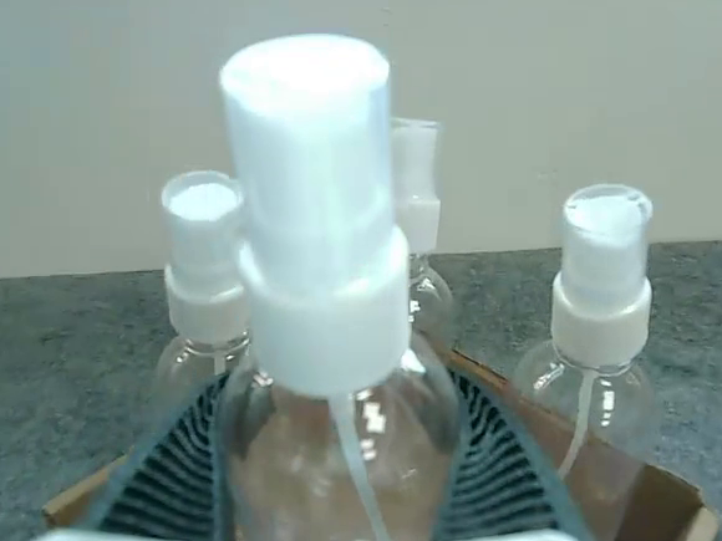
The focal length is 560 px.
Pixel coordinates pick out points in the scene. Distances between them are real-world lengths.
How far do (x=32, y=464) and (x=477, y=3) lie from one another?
1.039ft

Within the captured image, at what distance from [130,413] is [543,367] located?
7.92 inches

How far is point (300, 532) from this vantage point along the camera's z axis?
9.5 cm

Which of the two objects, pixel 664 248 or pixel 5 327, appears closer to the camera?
pixel 5 327

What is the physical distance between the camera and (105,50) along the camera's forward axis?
0.301 m

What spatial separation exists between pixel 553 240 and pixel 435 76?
14.9cm

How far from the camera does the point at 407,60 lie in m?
0.323

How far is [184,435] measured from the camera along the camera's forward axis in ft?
0.305

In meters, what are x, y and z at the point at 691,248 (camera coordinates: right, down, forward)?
(0.233, -0.016, 0.396)

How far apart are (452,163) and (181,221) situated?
0.262 metres

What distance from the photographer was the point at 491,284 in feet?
1.180

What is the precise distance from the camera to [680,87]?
0.348 meters

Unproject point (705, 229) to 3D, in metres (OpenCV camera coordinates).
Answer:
(0.249, -0.030, 0.406)

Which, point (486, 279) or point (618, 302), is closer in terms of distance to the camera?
point (618, 302)

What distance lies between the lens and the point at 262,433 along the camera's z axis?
92 millimetres

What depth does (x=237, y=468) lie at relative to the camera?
0.094 meters

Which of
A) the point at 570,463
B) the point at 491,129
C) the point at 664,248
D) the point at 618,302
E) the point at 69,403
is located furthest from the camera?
the point at 664,248

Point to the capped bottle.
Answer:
(325,379)
